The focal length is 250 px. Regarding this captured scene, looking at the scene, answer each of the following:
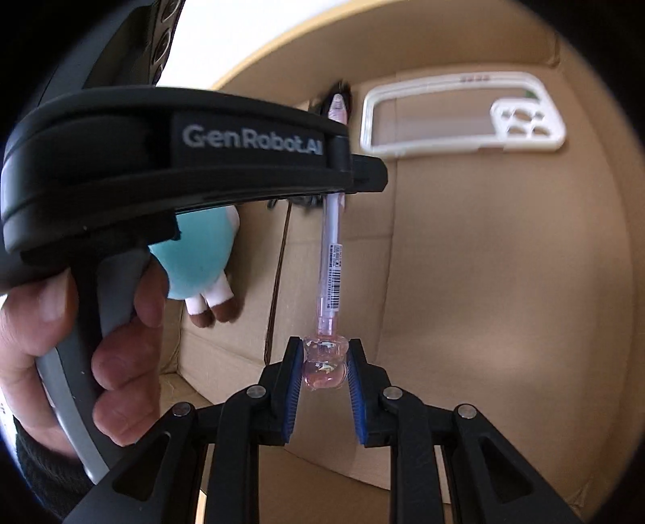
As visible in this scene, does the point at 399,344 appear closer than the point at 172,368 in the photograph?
Yes

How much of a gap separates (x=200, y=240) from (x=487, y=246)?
0.186 metres

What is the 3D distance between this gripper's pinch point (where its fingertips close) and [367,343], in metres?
0.028

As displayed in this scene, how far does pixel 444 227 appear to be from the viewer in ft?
0.418

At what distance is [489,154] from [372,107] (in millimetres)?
99

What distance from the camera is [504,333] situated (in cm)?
10.0

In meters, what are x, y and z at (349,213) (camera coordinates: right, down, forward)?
(0.018, -0.045, 0.165)

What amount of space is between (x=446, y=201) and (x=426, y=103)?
86mm

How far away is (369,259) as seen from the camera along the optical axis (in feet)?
0.496

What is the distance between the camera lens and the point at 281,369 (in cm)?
9.0

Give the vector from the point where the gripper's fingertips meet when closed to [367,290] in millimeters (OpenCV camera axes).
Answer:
(25, -30, 19)

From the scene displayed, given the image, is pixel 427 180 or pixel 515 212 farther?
pixel 427 180

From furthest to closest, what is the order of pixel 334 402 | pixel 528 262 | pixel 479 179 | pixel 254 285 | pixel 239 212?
pixel 239 212, pixel 254 285, pixel 334 402, pixel 479 179, pixel 528 262

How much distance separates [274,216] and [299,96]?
0.430ft

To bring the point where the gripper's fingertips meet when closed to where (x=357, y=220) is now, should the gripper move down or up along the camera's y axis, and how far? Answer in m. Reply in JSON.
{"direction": "up", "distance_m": 0.075}

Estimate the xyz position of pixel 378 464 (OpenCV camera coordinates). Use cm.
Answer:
(3.4, 11.6, 12.1)

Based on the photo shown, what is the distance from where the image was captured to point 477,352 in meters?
0.106

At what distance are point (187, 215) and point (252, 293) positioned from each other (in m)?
0.085

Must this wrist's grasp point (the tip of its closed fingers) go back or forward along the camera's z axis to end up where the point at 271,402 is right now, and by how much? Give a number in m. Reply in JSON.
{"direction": "back", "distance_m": 0.057}

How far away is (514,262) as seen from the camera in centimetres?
10.2

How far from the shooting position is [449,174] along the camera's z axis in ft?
0.421

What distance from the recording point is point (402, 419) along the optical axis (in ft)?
0.201

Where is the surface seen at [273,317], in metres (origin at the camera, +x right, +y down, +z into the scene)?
(-0.039, 0.030, 0.189)

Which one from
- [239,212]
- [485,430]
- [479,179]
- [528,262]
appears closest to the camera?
[485,430]

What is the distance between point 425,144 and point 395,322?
0.377 feet

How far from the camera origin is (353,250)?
159mm
